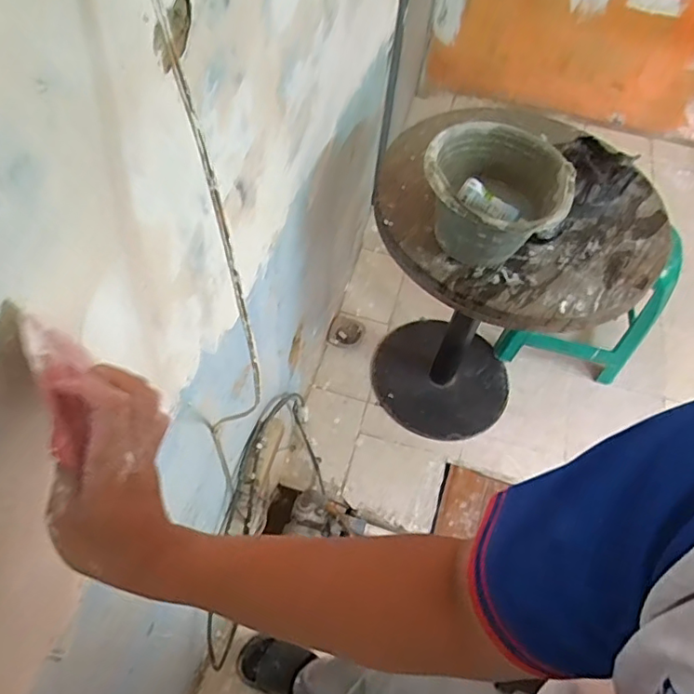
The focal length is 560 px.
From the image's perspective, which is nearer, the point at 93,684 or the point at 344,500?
the point at 93,684

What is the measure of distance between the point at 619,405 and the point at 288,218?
51.74 inches

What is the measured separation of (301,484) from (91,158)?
50.69 inches

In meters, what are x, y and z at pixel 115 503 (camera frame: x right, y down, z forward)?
(-0.148, 0.101, 0.358)

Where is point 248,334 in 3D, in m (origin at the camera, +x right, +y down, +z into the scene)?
(-0.095, -0.012, 0.540)

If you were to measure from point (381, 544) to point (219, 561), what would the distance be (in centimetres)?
11.7

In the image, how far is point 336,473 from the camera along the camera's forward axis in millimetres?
1588

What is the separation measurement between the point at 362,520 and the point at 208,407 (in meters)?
0.797

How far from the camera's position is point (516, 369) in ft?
5.923

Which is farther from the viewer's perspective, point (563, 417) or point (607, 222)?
point (563, 417)

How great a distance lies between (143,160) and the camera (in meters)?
0.472

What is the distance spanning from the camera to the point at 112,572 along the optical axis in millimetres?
370

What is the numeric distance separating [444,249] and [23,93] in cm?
82.4

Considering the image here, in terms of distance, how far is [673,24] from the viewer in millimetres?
2262

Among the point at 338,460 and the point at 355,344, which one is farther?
the point at 355,344

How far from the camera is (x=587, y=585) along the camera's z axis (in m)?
0.284

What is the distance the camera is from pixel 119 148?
43.4 centimetres

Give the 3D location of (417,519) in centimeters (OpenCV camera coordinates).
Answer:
(19.3, 47.3, 153.0)

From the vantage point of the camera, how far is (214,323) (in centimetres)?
75.1

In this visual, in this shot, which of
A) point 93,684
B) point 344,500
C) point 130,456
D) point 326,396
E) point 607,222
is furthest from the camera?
point 326,396

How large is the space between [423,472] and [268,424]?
0.603 m

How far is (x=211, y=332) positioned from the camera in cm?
74.9

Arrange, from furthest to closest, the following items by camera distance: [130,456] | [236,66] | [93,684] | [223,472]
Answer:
1. [223,472]
2. [93,684]
3. [236,66]
4. [130,456]
